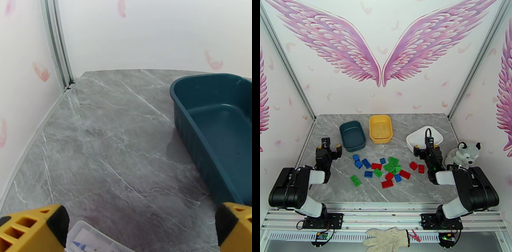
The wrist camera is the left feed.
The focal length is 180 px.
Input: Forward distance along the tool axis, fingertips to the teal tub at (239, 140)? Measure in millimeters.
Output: 145 millimeters.
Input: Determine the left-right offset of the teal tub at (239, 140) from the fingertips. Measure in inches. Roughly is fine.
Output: 6 inches to the right.
